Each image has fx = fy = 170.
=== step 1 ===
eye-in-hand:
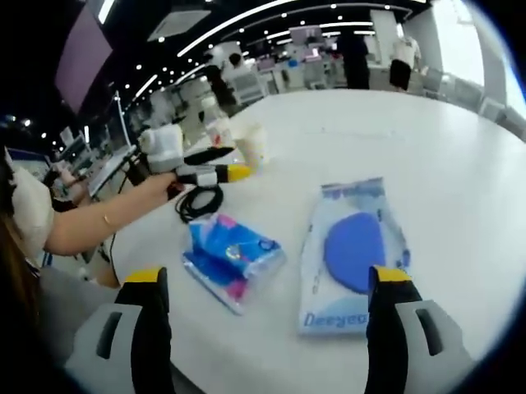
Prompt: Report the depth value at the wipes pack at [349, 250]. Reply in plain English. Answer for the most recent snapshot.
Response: Somewhere near 17.3 cm.

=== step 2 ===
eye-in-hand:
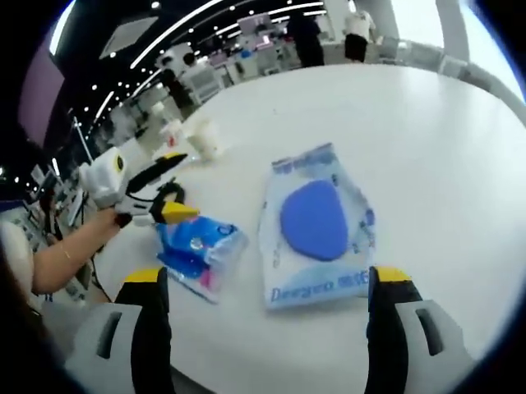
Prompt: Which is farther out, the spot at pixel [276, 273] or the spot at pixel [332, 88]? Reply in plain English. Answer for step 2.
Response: It's the spot at pixel [332, 88].

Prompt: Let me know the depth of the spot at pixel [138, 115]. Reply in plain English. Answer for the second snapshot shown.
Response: Approximately 367.0 cm.

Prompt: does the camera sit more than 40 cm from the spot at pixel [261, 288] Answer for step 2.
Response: no

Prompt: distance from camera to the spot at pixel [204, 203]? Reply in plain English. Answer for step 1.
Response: 34.4 cm or so.

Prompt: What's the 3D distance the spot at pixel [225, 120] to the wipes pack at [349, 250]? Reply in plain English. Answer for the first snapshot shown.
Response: 36.6 cm

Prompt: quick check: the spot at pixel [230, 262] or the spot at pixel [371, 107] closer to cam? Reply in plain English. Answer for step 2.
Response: The spot at pixel [230, 262] is the nearer one.

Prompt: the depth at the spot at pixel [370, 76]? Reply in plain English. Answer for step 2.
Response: Approximately 48.1 cm.

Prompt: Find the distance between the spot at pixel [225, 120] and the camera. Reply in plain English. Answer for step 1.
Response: The spot at pixel [225, 120] sits about 37.7 cm away.

